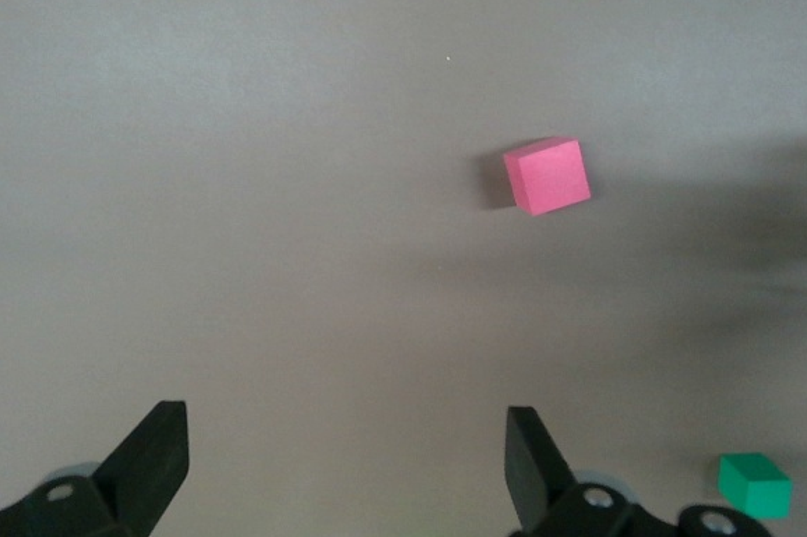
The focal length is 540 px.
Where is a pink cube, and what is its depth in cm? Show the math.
Position in the image: (546, 169)
Edge pixels: (511, 185), (582, 166)
Size in pixels = sqrt((582 - 511)^2 + (185 - 166)^2) = 73 px
Physical size ≈ 7.0 cm
Distance from the camera = focal length * physical size / size in pixels = 540 * 7.0 / 73 = 51.8 cm
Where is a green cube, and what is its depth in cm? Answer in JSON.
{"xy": [754, 484], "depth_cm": 60.4}
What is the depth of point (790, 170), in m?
0.577
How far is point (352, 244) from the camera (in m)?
0.591
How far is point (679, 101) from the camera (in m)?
0.560
